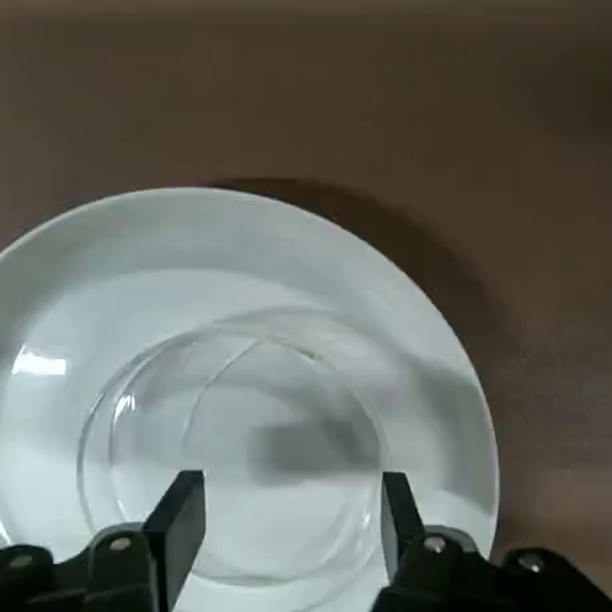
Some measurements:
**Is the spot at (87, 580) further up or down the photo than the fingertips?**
The spot at (87, 580) is further down in the photo.

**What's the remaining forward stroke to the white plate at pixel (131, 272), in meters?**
Roughly 0.016 m ahead of the tips.

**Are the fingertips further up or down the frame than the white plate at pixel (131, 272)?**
In the frame, the fingertips appear further down.

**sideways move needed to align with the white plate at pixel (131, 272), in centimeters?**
Estimate: 5.3 cm left.

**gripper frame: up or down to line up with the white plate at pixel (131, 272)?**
Move up.

